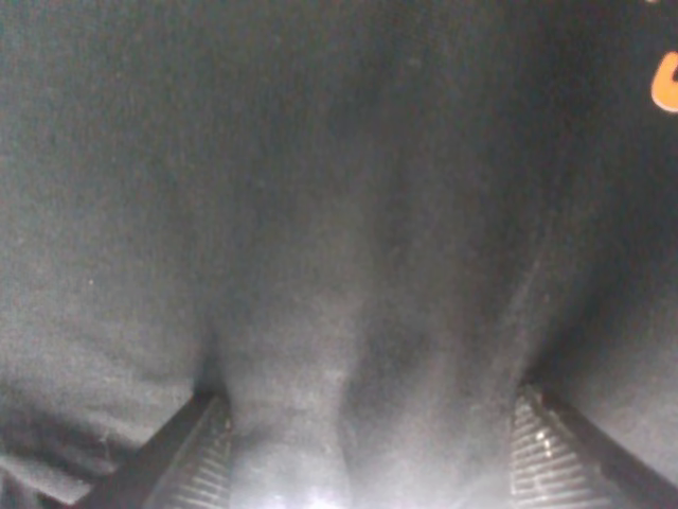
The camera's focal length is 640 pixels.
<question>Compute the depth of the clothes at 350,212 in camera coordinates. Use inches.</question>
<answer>around 5 in</answer>
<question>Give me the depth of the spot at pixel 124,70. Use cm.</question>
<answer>around 11 cm</answer>
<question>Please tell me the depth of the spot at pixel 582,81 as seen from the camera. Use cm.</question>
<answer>around 11 cm</answer>
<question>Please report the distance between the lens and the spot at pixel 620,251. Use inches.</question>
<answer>around 4 in</answer>
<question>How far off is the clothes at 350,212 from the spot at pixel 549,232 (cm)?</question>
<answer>around 4 cm</answer>
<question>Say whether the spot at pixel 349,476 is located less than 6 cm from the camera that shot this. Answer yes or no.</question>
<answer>no</answer>
